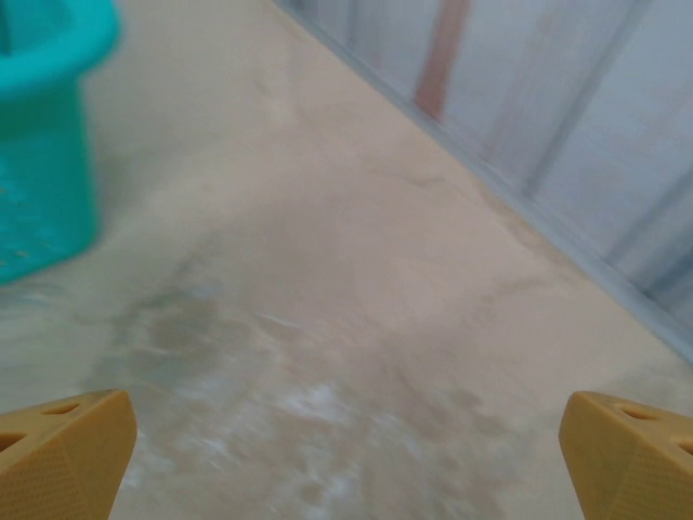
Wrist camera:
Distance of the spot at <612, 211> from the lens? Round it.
approximately 27 centimeters

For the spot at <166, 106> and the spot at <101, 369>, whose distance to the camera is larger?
the spot at <166, 106>

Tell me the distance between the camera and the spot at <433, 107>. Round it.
approximately 37 centimeters

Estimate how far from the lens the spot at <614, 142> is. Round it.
approximately 25 centimeters

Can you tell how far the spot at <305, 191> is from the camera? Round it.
approximately 24 centimeters

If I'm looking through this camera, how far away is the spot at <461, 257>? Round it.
approximately 22 centimeters

